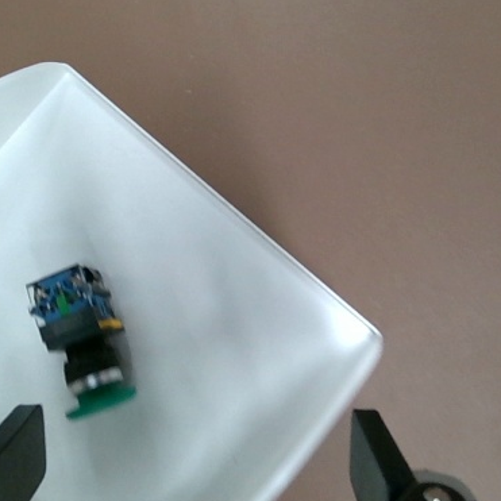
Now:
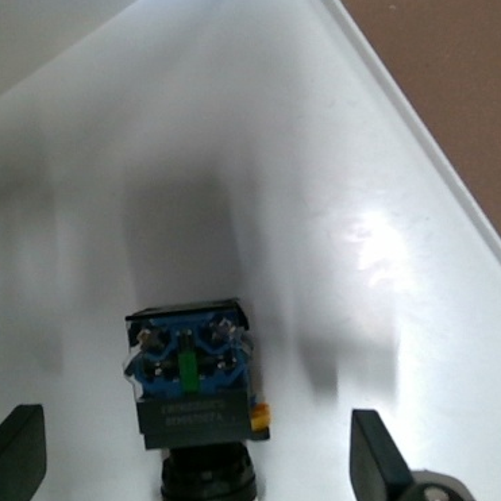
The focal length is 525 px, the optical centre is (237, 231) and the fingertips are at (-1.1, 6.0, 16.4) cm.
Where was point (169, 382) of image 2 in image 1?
[53, 313]
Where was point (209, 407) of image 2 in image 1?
[75, 320]
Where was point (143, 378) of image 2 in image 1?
[40, 314]
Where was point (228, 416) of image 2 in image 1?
[86, 322]
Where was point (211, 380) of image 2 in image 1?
[74, 306]
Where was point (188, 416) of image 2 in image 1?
[65, 328]
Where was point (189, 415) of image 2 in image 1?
[66, 327]
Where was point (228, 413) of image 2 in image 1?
[86, 321]
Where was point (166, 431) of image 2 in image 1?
[56, 338]
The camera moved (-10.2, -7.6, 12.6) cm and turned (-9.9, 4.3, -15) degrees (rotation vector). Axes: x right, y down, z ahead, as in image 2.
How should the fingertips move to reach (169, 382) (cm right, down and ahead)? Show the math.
In image 1: (53, 313)
Lens distortion: small
With the camera's turn undone = (53, 313) rotated by (9.9, -4.3, 15) degrees = (5, 167)
Shift in y = 167 − 382 = -215 px
Pixels from centre = 167 − 231 = -64 px
Depth = (focal length × move down − pixels from centre × move ahead) / shift = (525 × (-7.6) − (-64) × 12.6) / (-215) = (-3990 − (-806.4)) / (-215) = -3183.6 / (-215) = 14.8 cm
Right of the camera = (x − centre x) × depth / focal length = (169 − 237) × 14.8 / 525 = -1.9 cm
Down from the camera = (y − centre y) × depth / focal length = (382 − 231) × 14.8 / 525 = 4.3 cm
Offset = (right, down, depth) − fingertips = (-1.9, 4.3, 14.8) − (-1.1, 6.0, 16.4) = (-0.8, -1.7, -1.6) cm
Would closing now pinch that exact spot? no
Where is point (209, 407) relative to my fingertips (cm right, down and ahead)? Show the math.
In image 1: (75, 320)
Lens distortion: small
With the camera's turn undone = (75, 320) rotated by (9.9, -4.3, 15) degrees = (26, 180)
Shift in y = 180 − 407 = -227 px
Pixels from centre = 180 − 231 = -51 px
Depth = (focal length × move down − pixels from centre × move ahead) / shift = (525 × (-7.6) − (-51) × 12.6) / (-227) = (-3990 − (-642.6)) / (-227) = -3347.4 / (-227) = 14.7 cm
Right of the camera = (x − centre x) × depth / focal length = (209 − 237) × 14.7 / 525 = -0.8 cm
Down from the camera = (y − centre y) × depth / focal length = (407 − 231) × 14.7 / 525 = 4.9 cm
Offset = (right, down, depth) − fingertips = (-0.8, 4.9, 14.7) − (-1.1, 6.0, 16.4) = (0.3, -1.1, -1.7) cm
Would closing now pinch that exact spot? maybe
